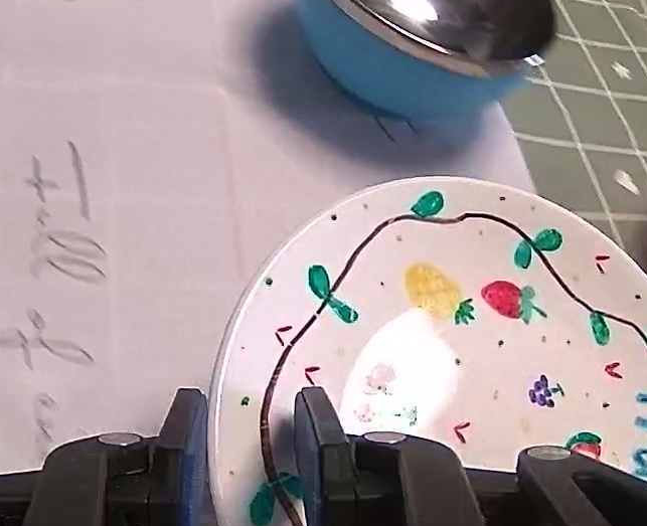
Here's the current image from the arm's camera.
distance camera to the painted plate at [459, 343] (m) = 0.200
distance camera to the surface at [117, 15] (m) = 0.341
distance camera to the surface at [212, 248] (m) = 0.292
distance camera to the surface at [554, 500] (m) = 0.086
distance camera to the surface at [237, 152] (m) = 0.321
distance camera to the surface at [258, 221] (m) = 0.305
